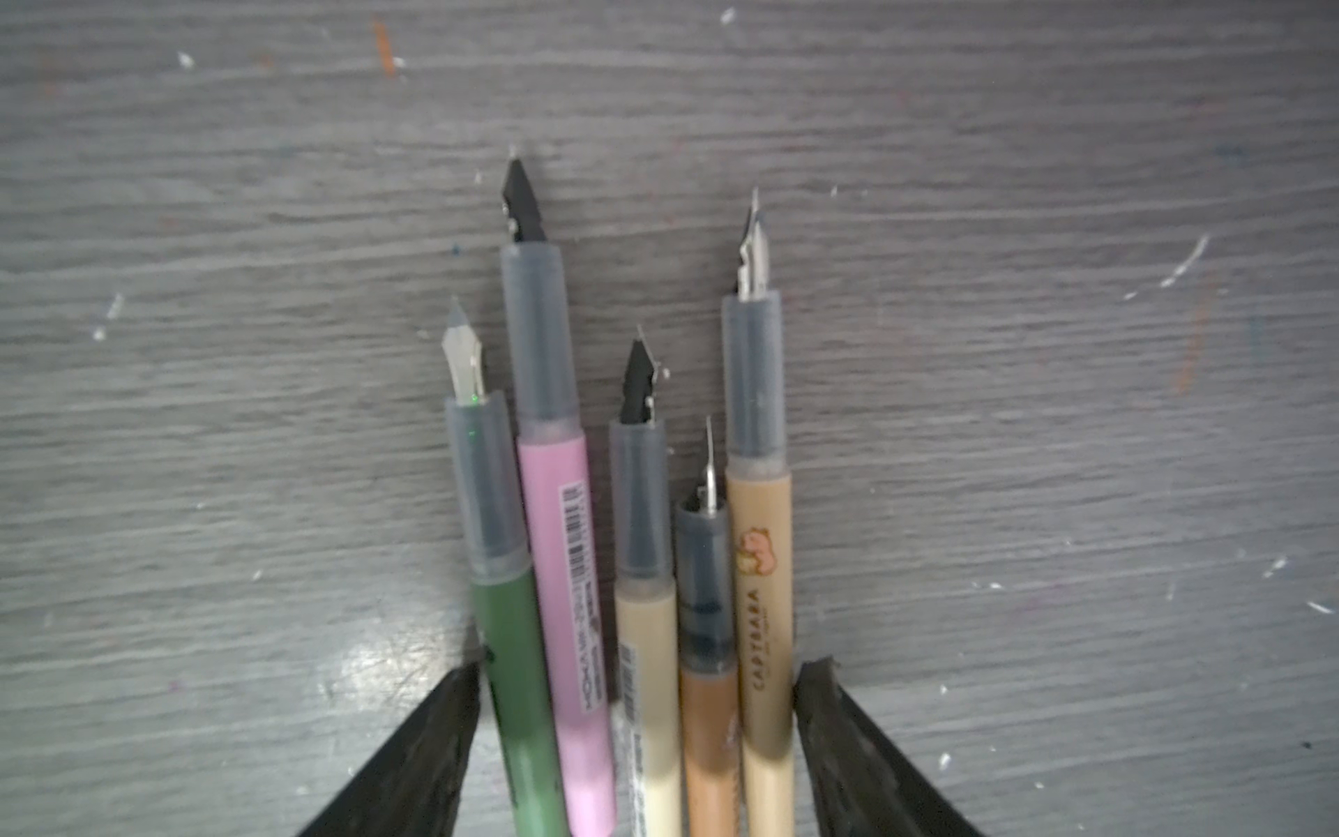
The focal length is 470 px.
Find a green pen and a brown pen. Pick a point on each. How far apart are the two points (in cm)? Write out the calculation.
Green pen: pixel (476, 411), depth ≈ 8.0 cm
Brown pen: pixel (708, 664), depth ≈ 8.8 cm
Gap across the image ≈ 6.0 cm
Depth gap = 8.8 - 8.0 = 0.8 cm
Distance = √(gap across the image² + depth gap²) = √(6.0² + 0.8²) = 6.1 cm
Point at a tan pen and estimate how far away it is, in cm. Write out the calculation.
Position in the image: (750, 309)
Opposite edges: (731, 515), (791, 512)
Apparent span = √((791 - 731)² + (515 - 512)²) = 60 px
True span ≈ 1.1 cm
Distance from the camera = focal length · true span / apparent span = 470 · 1.1 / 60 = 8.6 cm
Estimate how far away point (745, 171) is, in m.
0.085
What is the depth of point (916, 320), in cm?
9.2
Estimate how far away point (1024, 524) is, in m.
0.101
